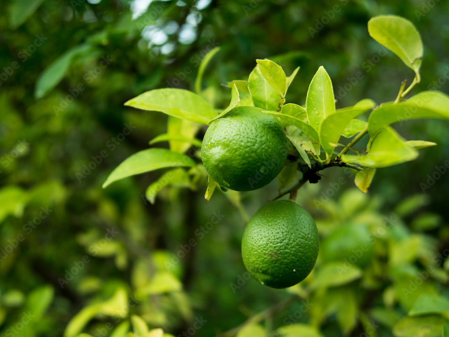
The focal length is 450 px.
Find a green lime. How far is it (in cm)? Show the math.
Location: (280, 244)
Opposite edges: (273, 287), (288, 200)
Apparent span = √((288 − 273)² + (287 − 200)²) = 88 px
Real span ≈ 5.5 cm
Distance = focal length × real span ÷ apparent span = 450 × 5.5 ÷ 88 = 28.1 cm
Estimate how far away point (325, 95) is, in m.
0.280
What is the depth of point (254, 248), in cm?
28.3
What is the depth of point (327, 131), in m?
0.258
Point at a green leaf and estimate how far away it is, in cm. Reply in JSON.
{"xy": [417, 110], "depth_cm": 23.8}
